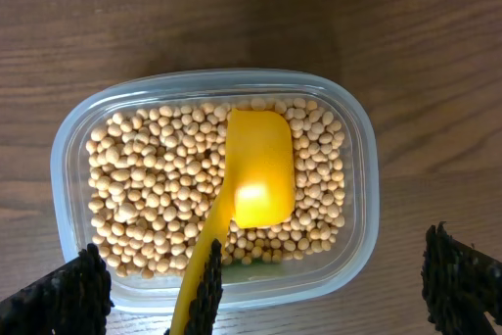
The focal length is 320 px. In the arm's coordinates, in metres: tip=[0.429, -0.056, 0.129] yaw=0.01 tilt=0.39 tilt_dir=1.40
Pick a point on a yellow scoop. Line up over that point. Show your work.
Yellow scoop: at (255, 196)
Where the gripper would land: (247, 221)
Gap right in the image ≈ 0.003 m
Gap up in the image ≈ 0.013 m
Image right, in the arm's axes = (cos(yaw), sin(yaw)) = (cos(0.01), sin(0.01)) = (1.000, 0.010)
Image up, in the arm's axes = (-sin(yaw), cos(yaw)) = (-0.010, 1.000)
Move = gap right × image right + gap up × image up = 0.003 × (1.000, 0.010) + 0.013 × (-0.010, 1.000) = (0.003, 0.013) m
Goal = tip + move = (0.429, -0.056) + (0.003, 0.013) = (0.432, -0.043) m
Distance to move = √(0.003² + 0.013²) = 0.013 m
Lined up before the move (within 0.02 m)? 0.013 < 0.02, so yes
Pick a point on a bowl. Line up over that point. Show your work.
Bowl: at (262, 285)
Where the gripper would land: (247, 221)
Gap right in the image ≈ 0.009 m
Gap up in the image ≈ -0.037 m
Image right, in the arm's axes = (cos(yaw), sin(yaw)) = (cos(0.01), sin(0.01)) = (1.000, 0.010)
Image up, in the arm's axes = (-sin(yaw), cos(yaw)) = (-0.010, 1.000)
Move = gap right × image right + gap up × image up = 0.009 × (1.000, 0.010) + (-0.037) × (-0.010, 1.000) = (0.009, -0.037) m
Goal = tip + move = (0.429, -0.056) + (0.009, -0.037) = (0.438, -0.093) m
Distance to move = √(0.009² + (-0.037)²) = 0.038 m
Lined up before the move (within 0.02 m)? 0.038 ≥ 0.02, so no
